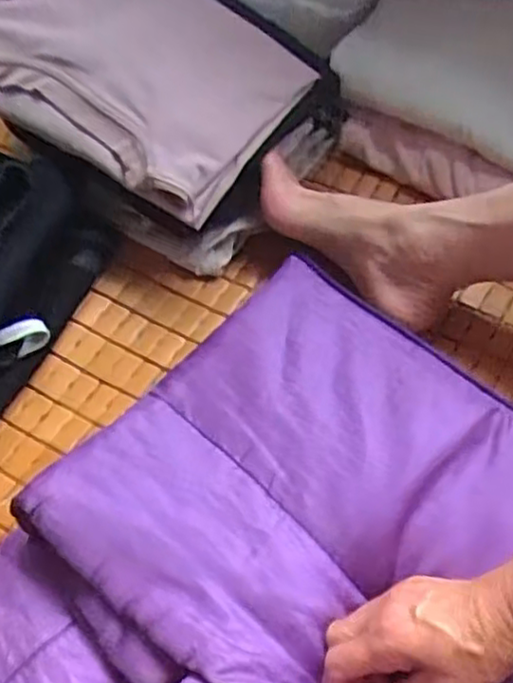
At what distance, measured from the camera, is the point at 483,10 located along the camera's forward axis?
2.430 feet

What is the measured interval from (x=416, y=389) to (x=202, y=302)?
0.23m

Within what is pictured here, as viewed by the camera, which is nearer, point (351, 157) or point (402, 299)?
point (402, 299)

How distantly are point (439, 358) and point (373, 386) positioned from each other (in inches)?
2.29

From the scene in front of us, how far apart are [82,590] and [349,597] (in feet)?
0.57

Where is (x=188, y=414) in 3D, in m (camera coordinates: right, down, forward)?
(-0.049, 0.052, 0.508)

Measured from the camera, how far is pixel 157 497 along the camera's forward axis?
1.558 ft

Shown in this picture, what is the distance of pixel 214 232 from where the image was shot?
646 mm

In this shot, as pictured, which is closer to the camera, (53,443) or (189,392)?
(189,392)

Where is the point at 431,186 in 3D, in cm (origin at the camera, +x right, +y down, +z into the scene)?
(16.4, -14.4, 67.1)

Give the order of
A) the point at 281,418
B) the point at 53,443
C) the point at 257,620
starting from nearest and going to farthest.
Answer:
1. the point at 257,620
2. the point at 281,418
3. the point at 53,443

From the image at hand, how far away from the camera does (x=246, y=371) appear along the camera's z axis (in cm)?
51.6

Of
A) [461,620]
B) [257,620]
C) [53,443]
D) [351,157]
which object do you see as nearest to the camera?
[461,620]

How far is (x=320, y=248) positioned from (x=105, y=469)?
26.4 cm

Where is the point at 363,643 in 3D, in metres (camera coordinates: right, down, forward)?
(0.062, 0.174, 0.401)

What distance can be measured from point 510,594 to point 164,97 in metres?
0.46

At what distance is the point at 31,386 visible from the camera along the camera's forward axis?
0.61m

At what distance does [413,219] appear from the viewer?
550mm

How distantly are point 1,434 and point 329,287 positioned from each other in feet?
0.95

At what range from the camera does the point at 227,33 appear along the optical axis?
63.2cm

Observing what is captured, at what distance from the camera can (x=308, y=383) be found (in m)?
0.51

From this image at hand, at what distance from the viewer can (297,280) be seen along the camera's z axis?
1.815ft
